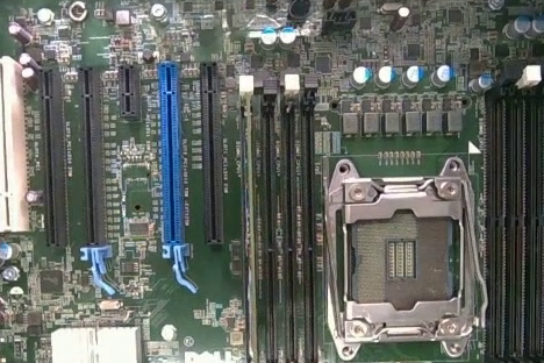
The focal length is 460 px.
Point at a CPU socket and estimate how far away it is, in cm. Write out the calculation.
Location: (405, 283)
Opposite edges: (403, 178), (408, 341)
Span in pixels = √((408 − 403)² + (341 − 178)²) = 163 px
Actual span ≈ 8.3 cm
Distance from the camera = focal length × actual span / span in pixels = 460 × 8.3 / 163 = 23.4 cm
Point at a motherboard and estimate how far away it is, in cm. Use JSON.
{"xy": [288, 187], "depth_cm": 23.6}
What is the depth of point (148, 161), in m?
0.238
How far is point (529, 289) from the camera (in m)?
0.233
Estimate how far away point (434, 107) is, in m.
0.233
